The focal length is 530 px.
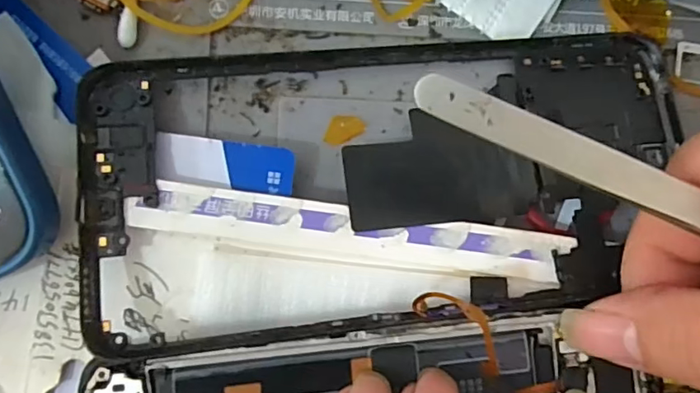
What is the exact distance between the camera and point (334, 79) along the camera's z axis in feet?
0.516

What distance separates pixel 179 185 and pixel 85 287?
3.3 cm

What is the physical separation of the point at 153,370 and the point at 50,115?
7.1 centimetres

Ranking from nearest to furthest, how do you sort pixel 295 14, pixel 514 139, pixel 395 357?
pixel 514 139
pixel 395 357
pixel 295 14

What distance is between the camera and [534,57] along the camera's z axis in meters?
0.159

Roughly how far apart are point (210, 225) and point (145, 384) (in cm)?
4.1

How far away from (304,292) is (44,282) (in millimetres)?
67

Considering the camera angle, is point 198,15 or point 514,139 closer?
point 514,139

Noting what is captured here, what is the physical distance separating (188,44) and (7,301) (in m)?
0.083

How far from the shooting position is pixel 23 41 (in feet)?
0.465

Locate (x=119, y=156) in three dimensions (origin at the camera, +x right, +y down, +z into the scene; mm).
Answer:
(-60, -11, 139)

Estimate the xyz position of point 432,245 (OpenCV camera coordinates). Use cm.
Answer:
(2.2, 1.3, 14.5)

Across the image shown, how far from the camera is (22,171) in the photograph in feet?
0.403

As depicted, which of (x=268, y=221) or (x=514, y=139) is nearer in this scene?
(x=514, y=139)

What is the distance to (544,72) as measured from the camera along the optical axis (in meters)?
0.160

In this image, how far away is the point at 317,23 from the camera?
157mm

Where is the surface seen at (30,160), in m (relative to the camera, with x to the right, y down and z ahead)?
(-0.076, -0.009, 0.127)

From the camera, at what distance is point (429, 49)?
155 mm

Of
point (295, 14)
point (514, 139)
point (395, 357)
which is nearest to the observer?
point (514, 139)

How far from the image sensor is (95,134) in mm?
140

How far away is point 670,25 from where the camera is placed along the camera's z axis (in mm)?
168

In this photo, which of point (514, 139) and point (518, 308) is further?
point (518, 308)
